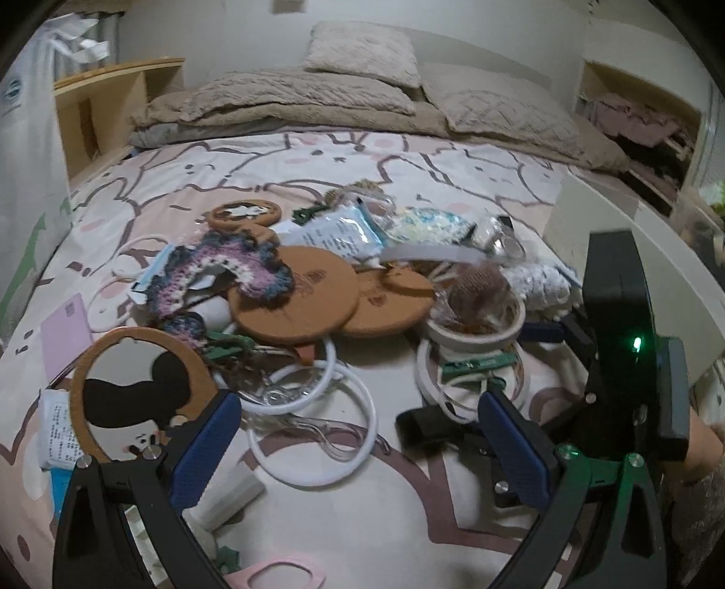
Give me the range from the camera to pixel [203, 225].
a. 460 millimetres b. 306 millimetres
b.
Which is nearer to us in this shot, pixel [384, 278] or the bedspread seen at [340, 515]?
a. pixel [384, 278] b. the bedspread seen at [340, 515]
b.
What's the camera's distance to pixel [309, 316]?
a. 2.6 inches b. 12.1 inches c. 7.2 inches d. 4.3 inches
c.
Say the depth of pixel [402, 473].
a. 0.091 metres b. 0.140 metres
b.
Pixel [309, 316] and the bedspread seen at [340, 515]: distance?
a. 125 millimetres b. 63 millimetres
a.
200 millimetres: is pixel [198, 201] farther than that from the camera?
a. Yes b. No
a.
